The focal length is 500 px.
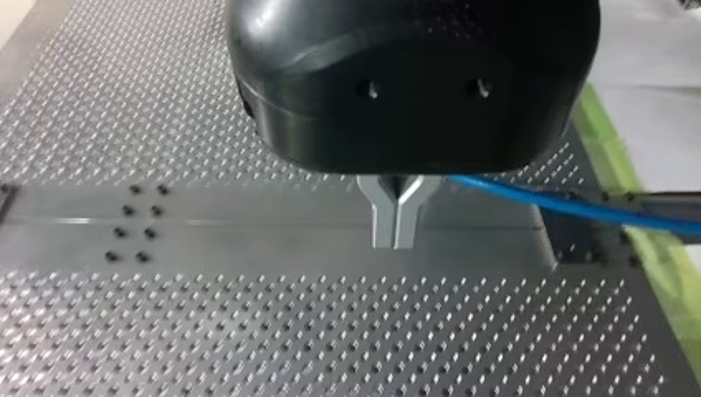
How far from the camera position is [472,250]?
523mm

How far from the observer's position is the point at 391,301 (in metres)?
0.480

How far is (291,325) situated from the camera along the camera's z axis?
0.462 meters

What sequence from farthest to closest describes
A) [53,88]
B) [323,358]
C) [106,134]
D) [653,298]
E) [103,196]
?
[53,88]
[106,134]
[103,196]
[653,298]
[323,358]

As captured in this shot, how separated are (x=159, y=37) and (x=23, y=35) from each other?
0.199 m

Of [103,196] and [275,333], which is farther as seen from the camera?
[103,196]

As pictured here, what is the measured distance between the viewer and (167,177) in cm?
57.1

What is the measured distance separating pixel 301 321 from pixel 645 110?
1.791ft

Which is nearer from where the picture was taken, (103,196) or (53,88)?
(103,196)

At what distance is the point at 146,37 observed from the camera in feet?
2.444

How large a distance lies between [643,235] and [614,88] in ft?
0.881

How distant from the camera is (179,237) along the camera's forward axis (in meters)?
0.519

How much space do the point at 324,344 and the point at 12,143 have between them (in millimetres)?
453

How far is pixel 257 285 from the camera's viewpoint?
19.14 inches

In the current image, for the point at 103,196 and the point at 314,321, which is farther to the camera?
the point at 103,196

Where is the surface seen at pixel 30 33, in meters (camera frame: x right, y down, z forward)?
(-0.481, -0.266, 0.742)

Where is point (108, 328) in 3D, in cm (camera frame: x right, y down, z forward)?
(-22.5, 10.4, 45.9)

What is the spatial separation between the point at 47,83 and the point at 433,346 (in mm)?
603

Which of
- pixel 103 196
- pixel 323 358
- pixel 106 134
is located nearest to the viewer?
pixel 323 358

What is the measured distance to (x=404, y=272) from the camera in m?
0.503

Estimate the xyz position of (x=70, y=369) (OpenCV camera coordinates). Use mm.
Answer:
(-244, 133, 430)

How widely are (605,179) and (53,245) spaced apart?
23.98 inches

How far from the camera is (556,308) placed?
48.2 centimetres
